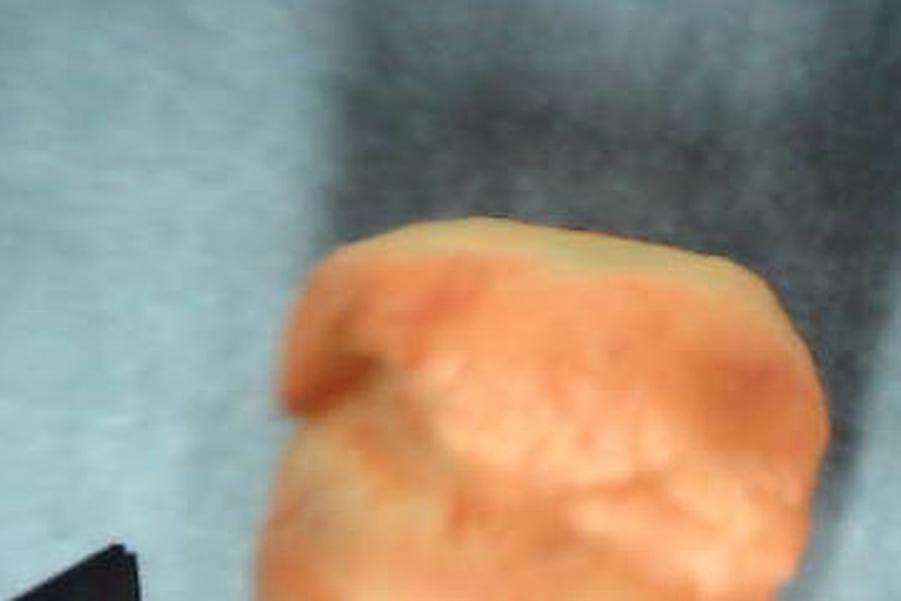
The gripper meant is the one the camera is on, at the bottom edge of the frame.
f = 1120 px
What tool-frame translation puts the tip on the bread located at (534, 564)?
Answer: You'd move 0.0cm left, 1.3cm up and 1.6cm back.
